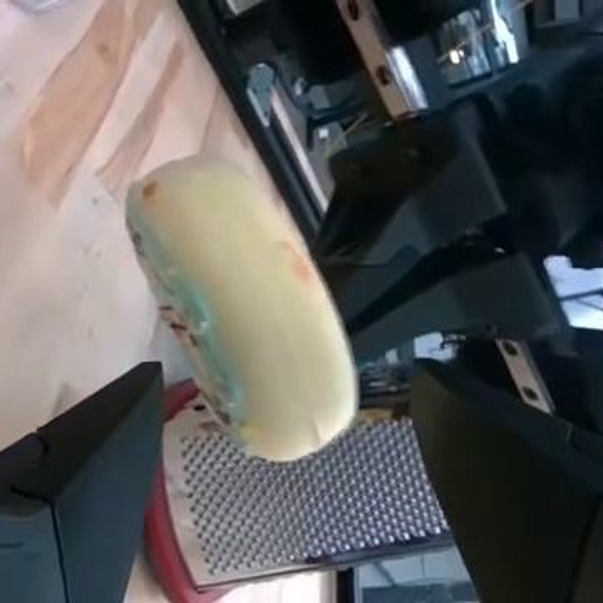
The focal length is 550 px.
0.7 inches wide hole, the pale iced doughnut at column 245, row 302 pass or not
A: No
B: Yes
A
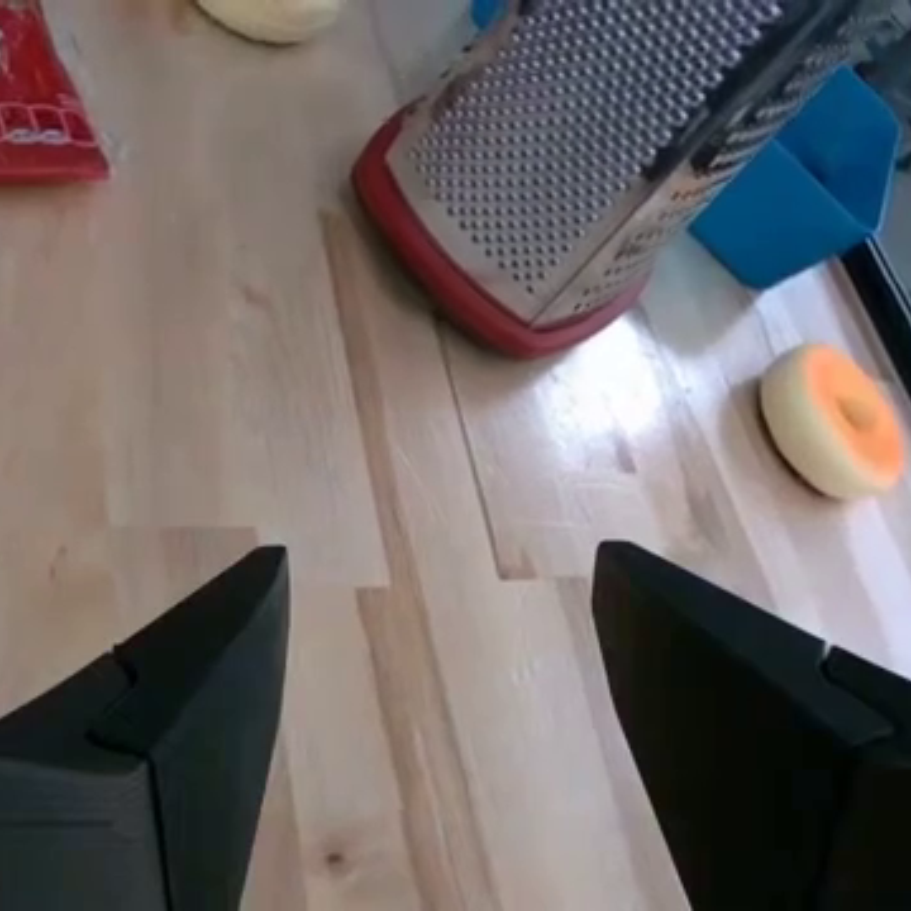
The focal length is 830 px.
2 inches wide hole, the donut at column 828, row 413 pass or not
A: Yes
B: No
B
